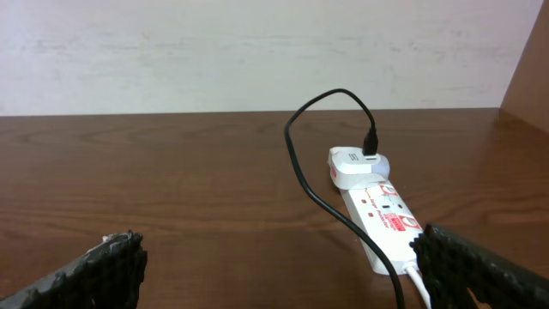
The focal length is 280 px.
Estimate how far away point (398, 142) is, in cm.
49.8
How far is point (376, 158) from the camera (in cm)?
34.8
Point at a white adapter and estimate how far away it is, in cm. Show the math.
Position in the image: (380, 213)
Opposite edges: (348, 147), (408, 267)
Apparent span = √((408 − 348)² + (267 − 147)²) = 134 px
Actual span ≈ 15.7 cm
Distance = focal length × actual span / apparent span = 280 × 15.7 / 134 = 32.8 cm
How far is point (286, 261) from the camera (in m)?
0.28
